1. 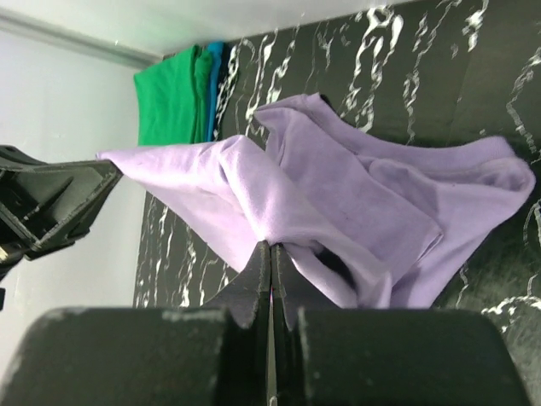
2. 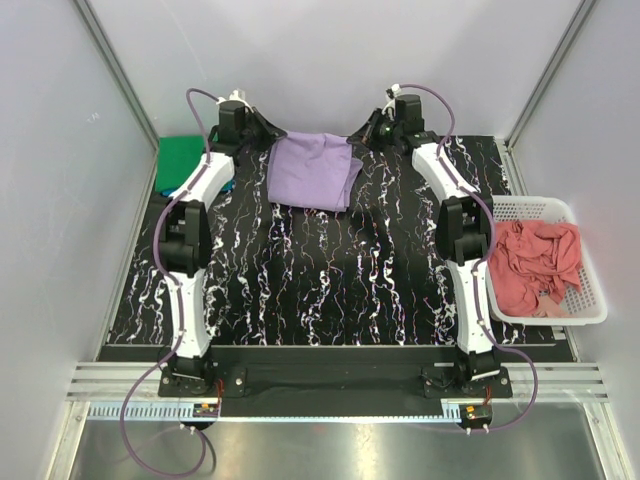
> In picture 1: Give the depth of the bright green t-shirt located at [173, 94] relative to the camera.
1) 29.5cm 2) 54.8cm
2) 54.8cm
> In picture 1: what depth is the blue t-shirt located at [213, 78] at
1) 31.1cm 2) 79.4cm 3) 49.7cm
3) 49.7cm
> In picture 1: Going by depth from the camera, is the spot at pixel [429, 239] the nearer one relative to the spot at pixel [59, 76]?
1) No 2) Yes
2) Yes
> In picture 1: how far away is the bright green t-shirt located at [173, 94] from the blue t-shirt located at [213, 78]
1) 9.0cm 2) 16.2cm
1) 9.0cm
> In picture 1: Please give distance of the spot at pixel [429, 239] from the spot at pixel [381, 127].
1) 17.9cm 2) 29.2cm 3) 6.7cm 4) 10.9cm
4) 10.9cm
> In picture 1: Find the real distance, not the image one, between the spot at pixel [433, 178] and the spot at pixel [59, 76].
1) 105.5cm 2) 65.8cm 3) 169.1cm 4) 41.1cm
2) 65.8cm
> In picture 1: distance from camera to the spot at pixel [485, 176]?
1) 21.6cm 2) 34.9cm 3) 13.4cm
1) 21.6cm
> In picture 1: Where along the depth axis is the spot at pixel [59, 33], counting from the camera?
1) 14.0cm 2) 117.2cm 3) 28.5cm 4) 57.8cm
4) 57.8cm
